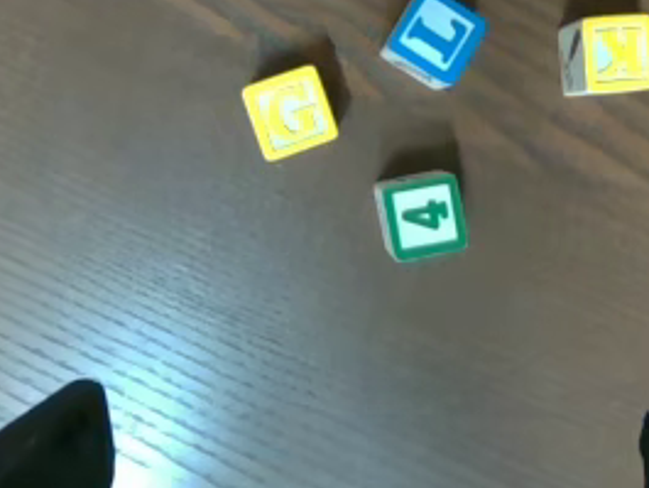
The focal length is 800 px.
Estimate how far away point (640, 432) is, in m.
0.355
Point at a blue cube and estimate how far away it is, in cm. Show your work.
Pixel: (434, 38)
Opposite edges: (413, 77), (457, 3)
Apparent size = √((457 - 413)² + (77 - 3)²) = 86 px
Physical size ≈ 3.4 cm
Distance from the camera = focal length × physical size / apparent size = 800 × 3.4 / 86 = 31.6 cm
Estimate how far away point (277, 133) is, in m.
0.308
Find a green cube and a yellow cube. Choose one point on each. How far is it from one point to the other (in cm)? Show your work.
Green cube: at (420, 204), depth ≈ 31.4 cm
Yellow cube: at (287, 111), depth ≈ 30.8 cm
Gap across the image ≈ 6.3 cm
Depth gap = 31.4 - 30.8 = 0.6 cm
Distance = √(gap across the image² + depth gap²) = √(6.3² + 0.6²) = 6.3 cm
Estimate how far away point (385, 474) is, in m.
0.344
